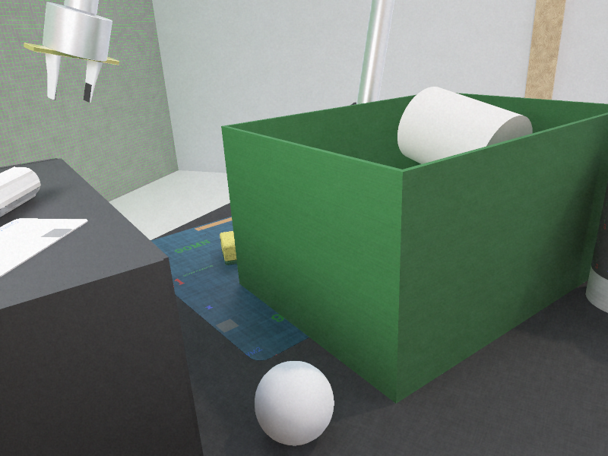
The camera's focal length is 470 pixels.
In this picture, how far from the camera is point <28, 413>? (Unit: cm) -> It's 23.1 centimeters away.
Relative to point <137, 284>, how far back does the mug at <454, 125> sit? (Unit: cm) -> The gap is 23.9 centimeters.
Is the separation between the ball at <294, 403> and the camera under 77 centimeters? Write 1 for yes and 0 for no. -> 1
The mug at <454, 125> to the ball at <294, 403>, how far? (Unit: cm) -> roughly 31.2 centimeters
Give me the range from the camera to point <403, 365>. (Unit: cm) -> Point <403, 365> sits about 42.5 centimeters away.
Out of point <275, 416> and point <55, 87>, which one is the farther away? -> That would be point <55, 87>.
